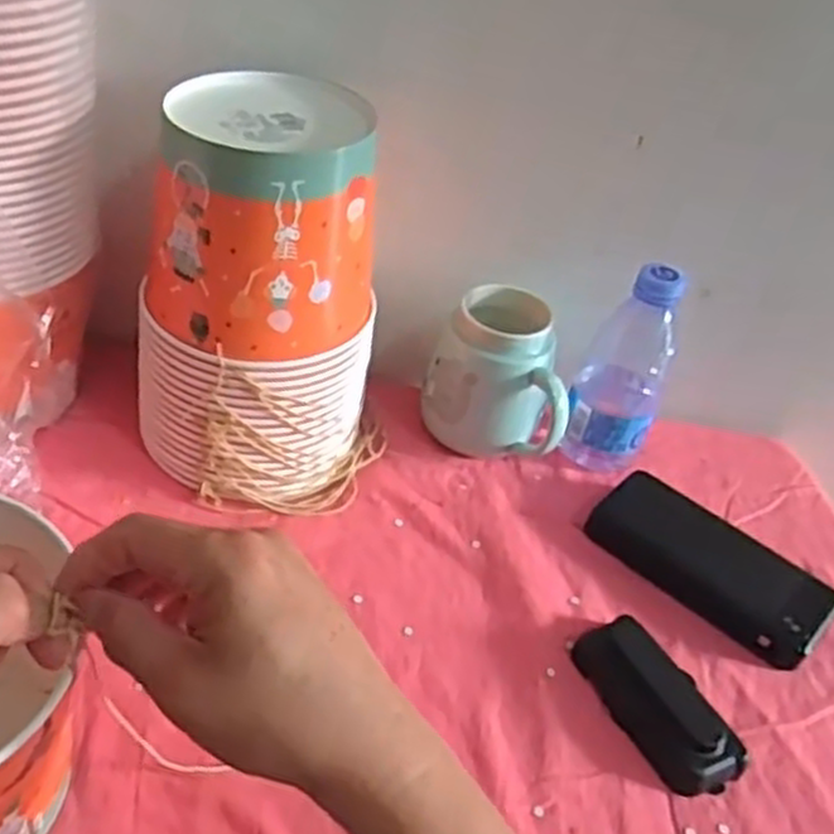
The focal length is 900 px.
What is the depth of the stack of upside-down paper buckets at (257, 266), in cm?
60.7
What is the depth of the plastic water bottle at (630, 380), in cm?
65.9
